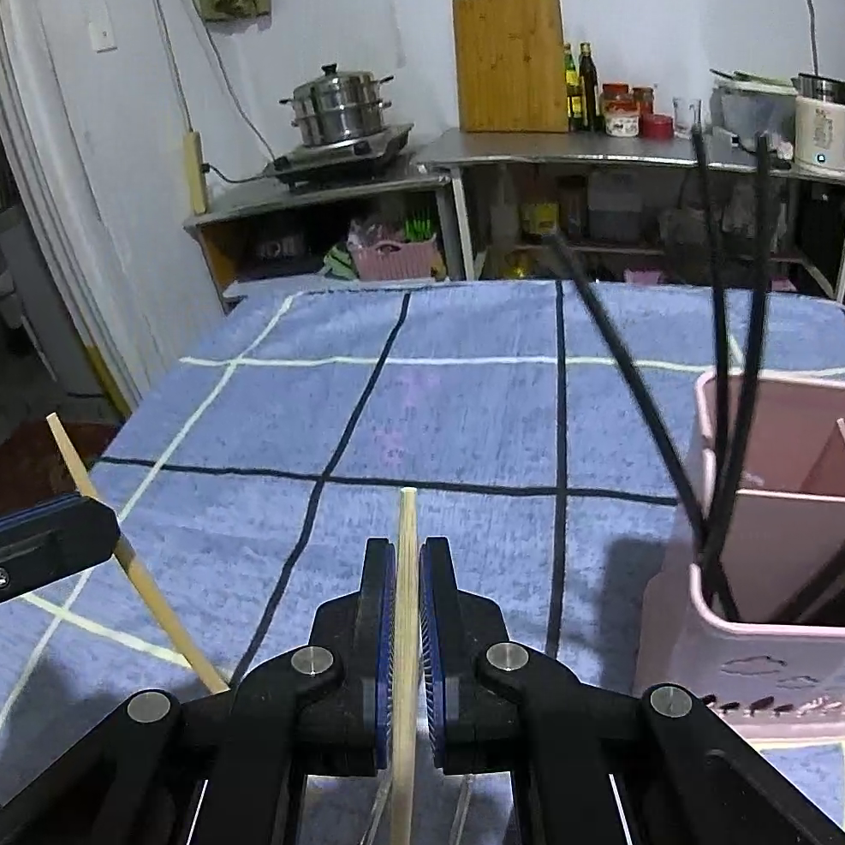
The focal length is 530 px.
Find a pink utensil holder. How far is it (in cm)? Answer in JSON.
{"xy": [387, 260], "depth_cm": 124.7}
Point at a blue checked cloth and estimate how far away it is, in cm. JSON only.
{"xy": [254, 473], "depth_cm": 38.9}
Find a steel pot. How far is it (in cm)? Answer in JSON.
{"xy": [340, 106], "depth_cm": 115.7}
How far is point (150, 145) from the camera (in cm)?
110.7
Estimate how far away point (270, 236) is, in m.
1.424
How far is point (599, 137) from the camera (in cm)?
114.9
